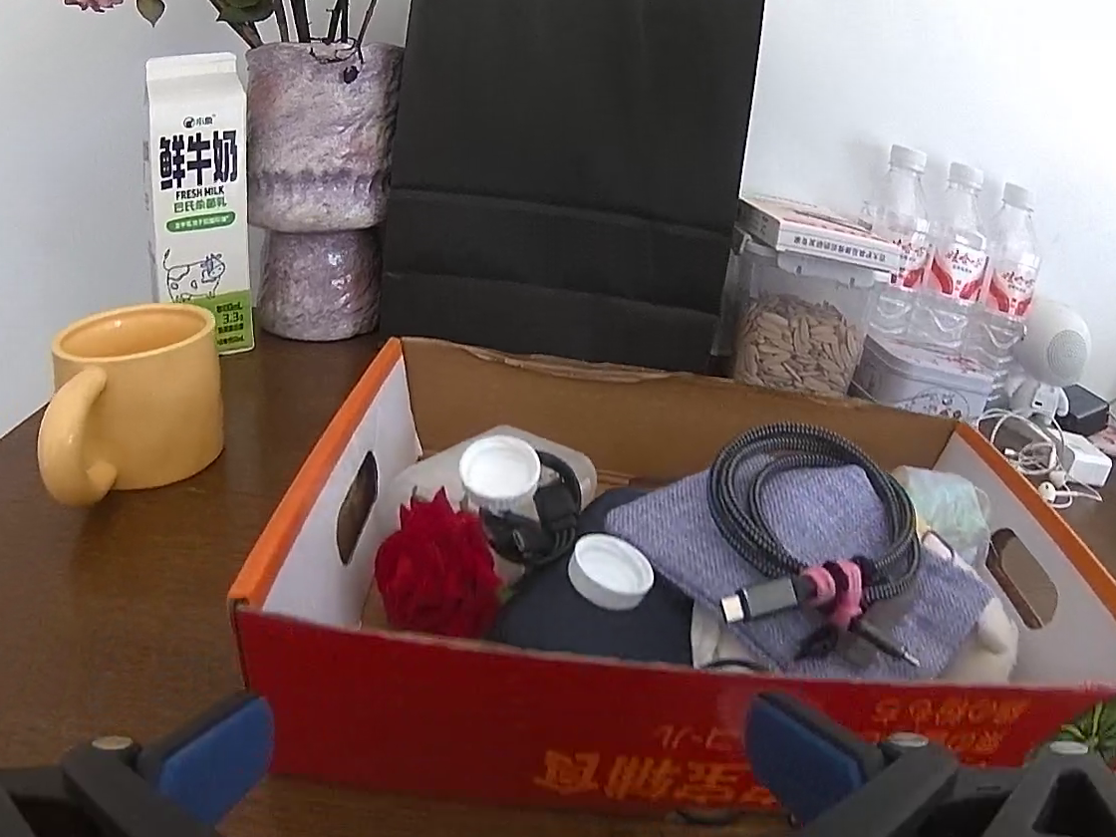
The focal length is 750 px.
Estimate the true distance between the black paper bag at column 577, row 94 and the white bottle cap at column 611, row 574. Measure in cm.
38.0 centimetres.

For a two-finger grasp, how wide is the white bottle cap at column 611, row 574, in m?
0.029 metres.

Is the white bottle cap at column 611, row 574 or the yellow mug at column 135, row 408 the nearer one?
The white bottle cap.

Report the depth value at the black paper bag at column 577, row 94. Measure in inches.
18.3 inches.

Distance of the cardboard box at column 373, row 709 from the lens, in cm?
20.0 centimetres.

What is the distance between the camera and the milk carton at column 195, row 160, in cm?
45.3 centimetres.

